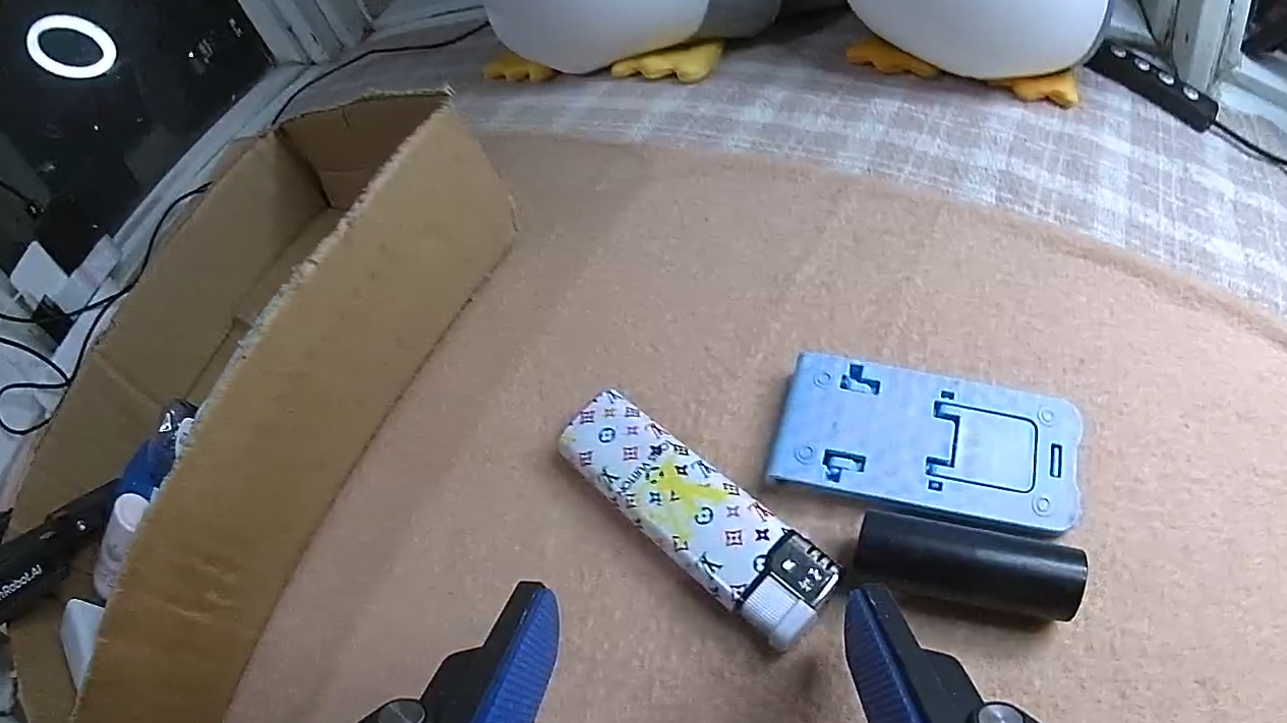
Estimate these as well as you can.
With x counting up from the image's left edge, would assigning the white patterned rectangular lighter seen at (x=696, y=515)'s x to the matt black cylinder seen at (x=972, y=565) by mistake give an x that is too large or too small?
Too small.
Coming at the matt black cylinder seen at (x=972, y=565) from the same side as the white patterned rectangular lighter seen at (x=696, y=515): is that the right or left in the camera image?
Left.
